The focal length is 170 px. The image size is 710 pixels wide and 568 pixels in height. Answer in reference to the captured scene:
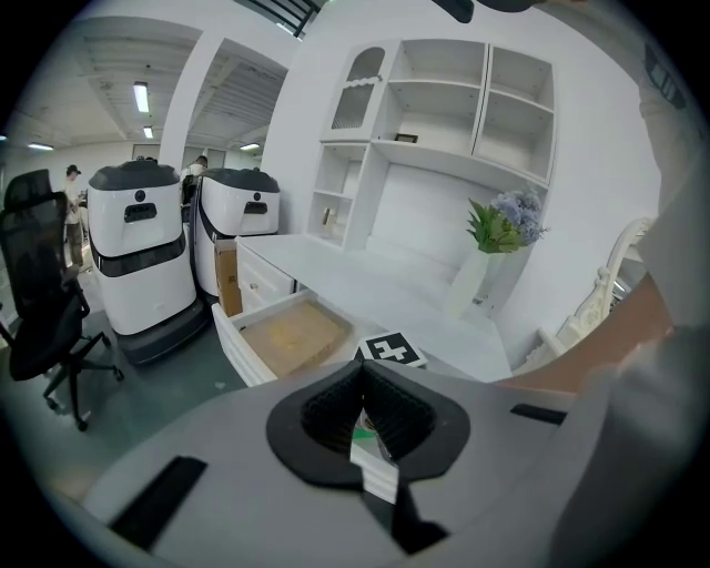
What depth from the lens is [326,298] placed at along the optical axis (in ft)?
1.323

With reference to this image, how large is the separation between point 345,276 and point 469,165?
62.5 centimetres

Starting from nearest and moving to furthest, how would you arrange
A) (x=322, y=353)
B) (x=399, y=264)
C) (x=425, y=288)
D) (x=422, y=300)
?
(x=322, y=353) → (x=422, y=300) → (x=425, y=288) → (x=399, y=264)

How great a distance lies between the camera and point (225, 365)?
775 millimetres

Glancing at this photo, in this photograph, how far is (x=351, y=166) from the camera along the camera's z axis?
89.2cm

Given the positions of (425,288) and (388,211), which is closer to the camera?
(425,288)

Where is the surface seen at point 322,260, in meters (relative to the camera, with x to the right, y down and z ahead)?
(-0.133, -0.083, 0.616)

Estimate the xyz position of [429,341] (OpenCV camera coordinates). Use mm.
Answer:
(156, 128, 336)

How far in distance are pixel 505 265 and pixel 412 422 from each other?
2.730 feet

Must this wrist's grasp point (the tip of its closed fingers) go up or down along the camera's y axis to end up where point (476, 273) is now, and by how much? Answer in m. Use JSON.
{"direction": "up", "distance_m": 0.077}

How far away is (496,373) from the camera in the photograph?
0.280 metres

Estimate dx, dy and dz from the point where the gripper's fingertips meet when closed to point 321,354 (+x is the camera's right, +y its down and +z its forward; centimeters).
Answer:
(-8.9, 10.5, 23.6)

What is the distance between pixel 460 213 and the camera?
2.271 ft

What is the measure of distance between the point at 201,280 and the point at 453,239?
1.598 metres

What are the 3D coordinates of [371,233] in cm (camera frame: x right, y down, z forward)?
(7.6, -28.3, 94.7)

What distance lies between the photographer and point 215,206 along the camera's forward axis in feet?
2.453

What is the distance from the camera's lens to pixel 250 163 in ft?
12.661

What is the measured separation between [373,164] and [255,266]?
2.165 feet

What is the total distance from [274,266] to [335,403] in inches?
19.49

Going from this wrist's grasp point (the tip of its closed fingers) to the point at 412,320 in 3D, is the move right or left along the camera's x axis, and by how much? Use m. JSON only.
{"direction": "right", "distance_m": 0.125}

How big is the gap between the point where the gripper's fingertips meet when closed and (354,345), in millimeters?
347

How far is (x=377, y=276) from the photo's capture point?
0.599m

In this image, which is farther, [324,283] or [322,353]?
[324,283]

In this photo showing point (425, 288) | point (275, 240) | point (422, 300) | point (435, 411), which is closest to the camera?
point (435, 411)

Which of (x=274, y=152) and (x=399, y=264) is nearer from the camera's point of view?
(x=399, y=264)

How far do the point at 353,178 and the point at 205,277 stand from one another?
117.7cm

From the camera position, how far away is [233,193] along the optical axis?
2.484 feet
